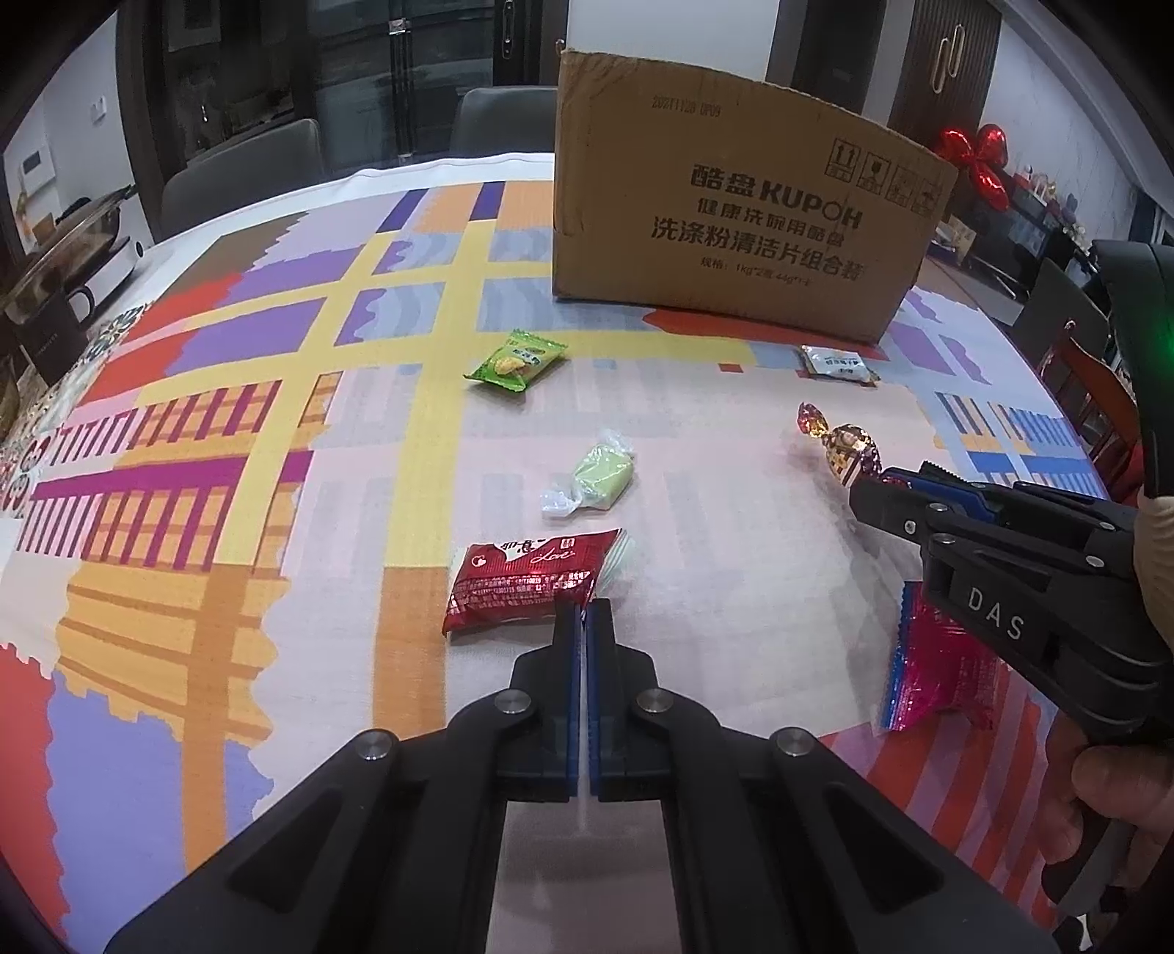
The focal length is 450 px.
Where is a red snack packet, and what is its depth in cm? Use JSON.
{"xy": [503, 581], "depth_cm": 13.2}
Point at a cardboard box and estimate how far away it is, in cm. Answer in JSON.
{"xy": [706, 190], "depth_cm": 18.7}
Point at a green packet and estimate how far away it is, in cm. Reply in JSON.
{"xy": [523, 356], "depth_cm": 20.6}
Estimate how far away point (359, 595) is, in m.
0.148
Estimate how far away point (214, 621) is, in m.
0.133
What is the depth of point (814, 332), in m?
0.264
